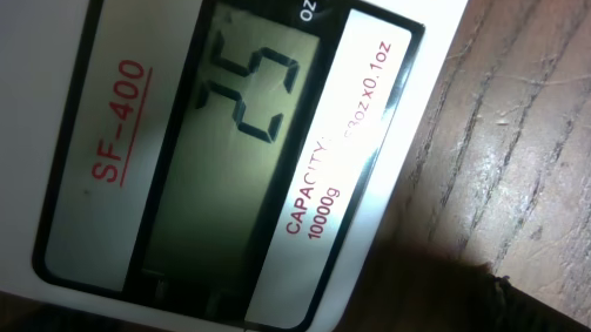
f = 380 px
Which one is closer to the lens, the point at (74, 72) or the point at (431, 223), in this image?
the point at (74, 72)

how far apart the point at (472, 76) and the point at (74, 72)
around 0.082 m

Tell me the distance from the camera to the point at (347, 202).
around 0.078 m

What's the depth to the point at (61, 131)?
around 0.069 m

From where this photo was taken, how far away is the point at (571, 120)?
around 0.088 m

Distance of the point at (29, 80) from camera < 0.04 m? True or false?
false

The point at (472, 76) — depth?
around 0.086 m

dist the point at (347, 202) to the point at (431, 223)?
around 0.027 m

